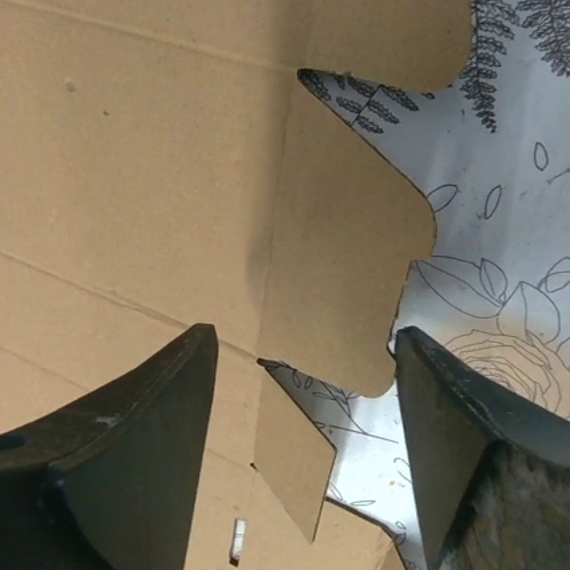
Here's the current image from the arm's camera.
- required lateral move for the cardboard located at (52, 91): left
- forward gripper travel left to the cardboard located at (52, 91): 0.07 meters
